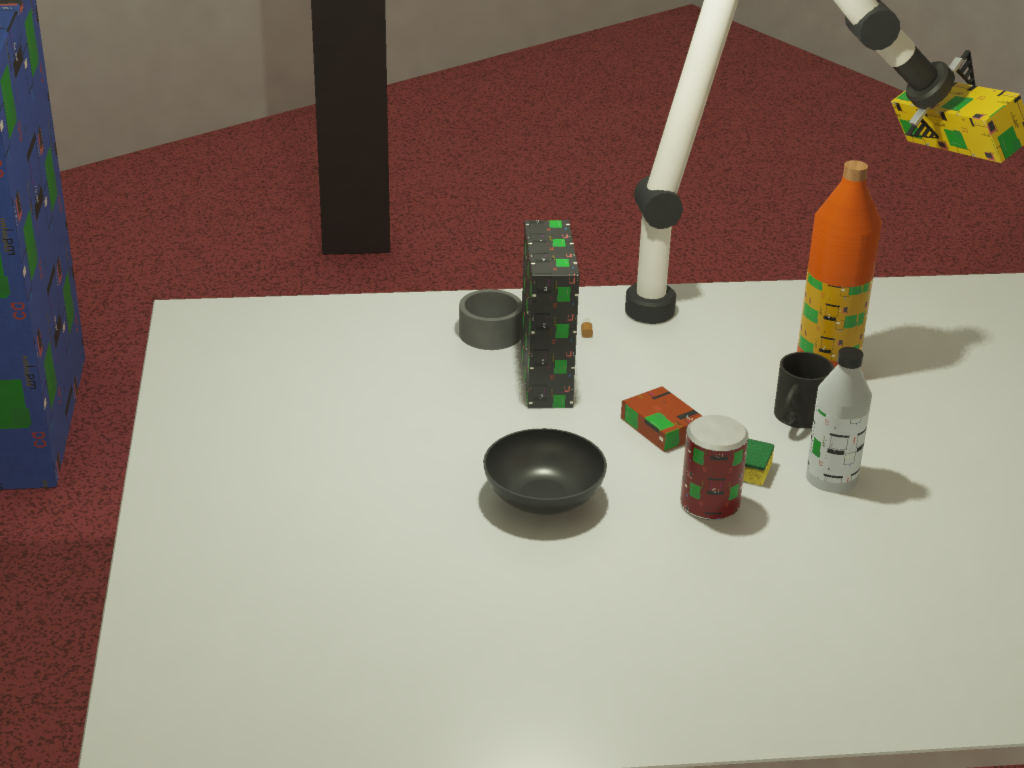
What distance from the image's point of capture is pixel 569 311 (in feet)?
6.943

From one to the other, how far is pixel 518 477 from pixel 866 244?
0.554 m

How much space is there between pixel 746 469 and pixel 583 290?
52.2cm

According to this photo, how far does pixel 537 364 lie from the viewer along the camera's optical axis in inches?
84.91

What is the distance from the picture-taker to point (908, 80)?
7.453 feet

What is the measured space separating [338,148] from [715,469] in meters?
2.076

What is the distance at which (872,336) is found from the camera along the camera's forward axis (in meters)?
2.374

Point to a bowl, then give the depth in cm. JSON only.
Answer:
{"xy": [544, 470], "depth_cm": 206.2}

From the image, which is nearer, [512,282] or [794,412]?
[794,412]

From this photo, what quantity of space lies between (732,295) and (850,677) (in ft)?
2.740

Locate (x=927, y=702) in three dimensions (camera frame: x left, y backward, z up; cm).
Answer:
(-43.9, -173.4, -33.7)

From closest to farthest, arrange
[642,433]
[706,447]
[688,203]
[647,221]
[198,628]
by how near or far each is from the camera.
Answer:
1. [198,628]
2. [706,447]
3. [642,433]
4. [647,221]
5. [688,203]

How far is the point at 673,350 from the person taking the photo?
7.642 ft

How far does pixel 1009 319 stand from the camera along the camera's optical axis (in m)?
2.425

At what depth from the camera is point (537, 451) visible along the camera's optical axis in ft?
6.784

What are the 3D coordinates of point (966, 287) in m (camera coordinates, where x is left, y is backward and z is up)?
(-0.694, -2.505, 0.147)

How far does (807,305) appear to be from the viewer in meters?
2.226

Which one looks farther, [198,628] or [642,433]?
[642,433]
